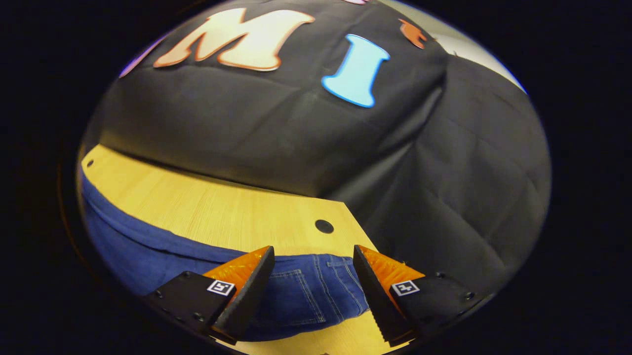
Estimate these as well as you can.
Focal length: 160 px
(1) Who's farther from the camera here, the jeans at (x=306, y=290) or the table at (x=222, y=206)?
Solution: the table
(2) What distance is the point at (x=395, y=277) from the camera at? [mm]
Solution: 80 millimeters
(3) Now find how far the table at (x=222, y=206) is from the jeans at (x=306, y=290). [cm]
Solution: 25.7 centimeters
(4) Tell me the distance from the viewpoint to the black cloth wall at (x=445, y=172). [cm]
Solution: 50.1 centimeters
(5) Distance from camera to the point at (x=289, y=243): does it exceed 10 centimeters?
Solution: yes
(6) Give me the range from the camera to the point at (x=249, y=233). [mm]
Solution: 275 millimeters
